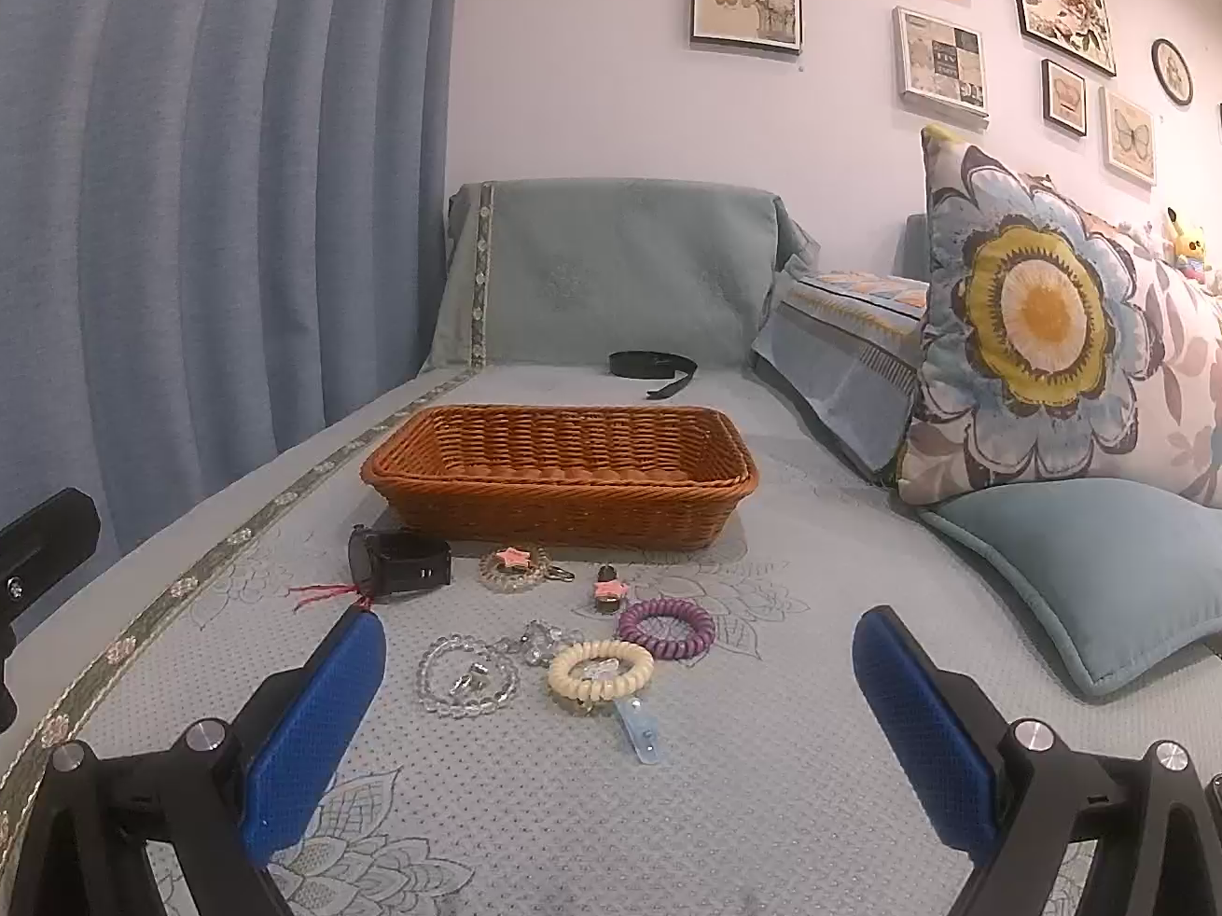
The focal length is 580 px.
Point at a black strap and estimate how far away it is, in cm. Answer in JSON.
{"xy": [635, 363], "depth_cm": 117.1}
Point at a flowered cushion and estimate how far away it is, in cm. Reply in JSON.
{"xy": [1071, 354], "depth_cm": 40.9}
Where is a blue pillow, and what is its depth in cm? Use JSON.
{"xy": [1081, 544], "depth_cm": 33.5}
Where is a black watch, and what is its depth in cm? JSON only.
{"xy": [386, 561], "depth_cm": 33.4}
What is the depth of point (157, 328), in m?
0.480
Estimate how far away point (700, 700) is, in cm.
27.4
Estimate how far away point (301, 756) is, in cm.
6.7
